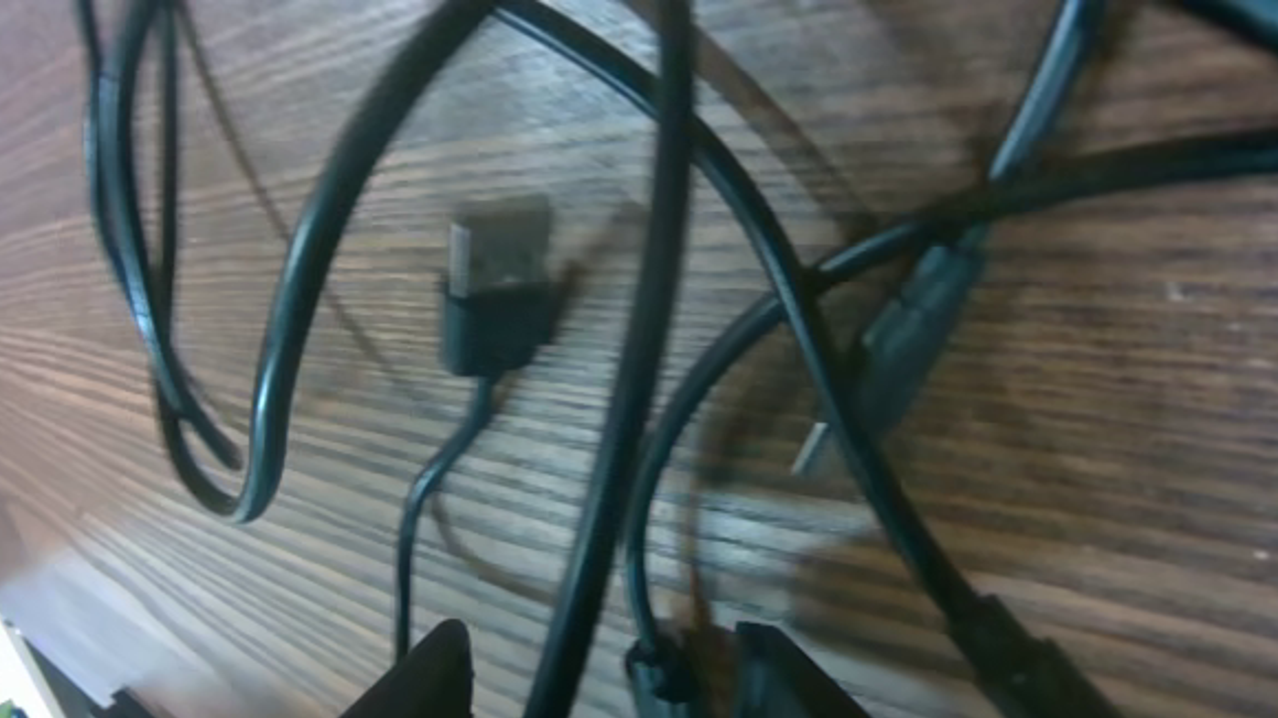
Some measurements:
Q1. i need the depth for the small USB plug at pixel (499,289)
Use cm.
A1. 10.2

